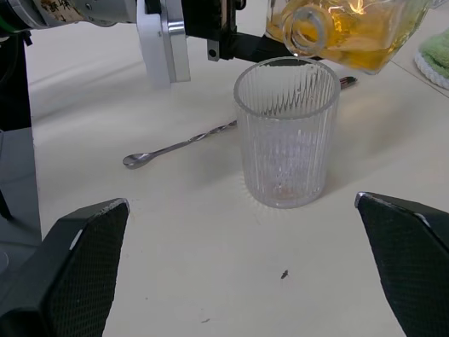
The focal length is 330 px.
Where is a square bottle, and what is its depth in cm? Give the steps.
Location: (348, 22)
Opposite edges: (266, 26), (418, 26)
Apparent size = 418 - 266 = 152 px
Real size: about 10.3 cm
Distance from the camera = focal length * real size / apparent size = 330 * 10.3 / 152 = 22.4 cm
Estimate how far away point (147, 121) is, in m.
0.36
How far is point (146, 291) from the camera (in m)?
0.24
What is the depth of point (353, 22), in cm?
20.4
